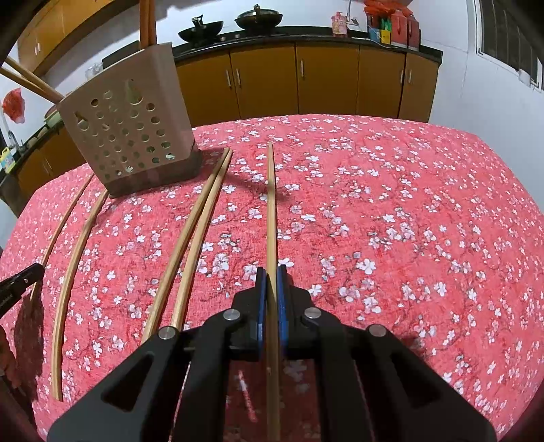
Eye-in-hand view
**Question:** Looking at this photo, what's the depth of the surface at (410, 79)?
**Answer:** 99.8 centimetres.

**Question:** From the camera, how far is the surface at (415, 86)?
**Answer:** 104.1 centimetres.

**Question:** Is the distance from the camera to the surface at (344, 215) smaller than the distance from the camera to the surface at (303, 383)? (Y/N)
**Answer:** N.

